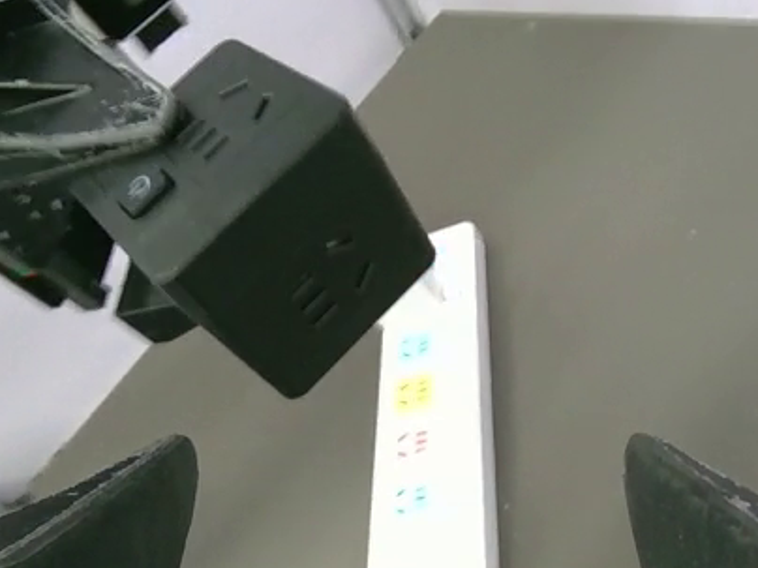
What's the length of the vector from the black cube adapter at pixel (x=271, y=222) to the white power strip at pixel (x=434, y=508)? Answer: 0.330 metres
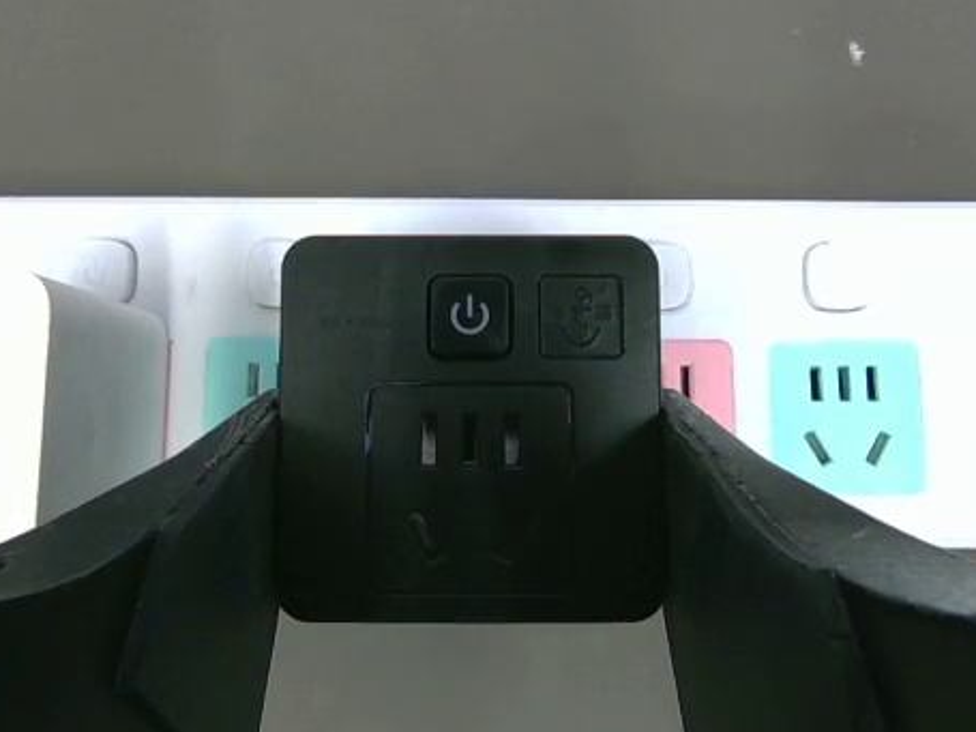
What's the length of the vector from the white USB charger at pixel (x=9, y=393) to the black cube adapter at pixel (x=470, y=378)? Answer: 0.069 metres
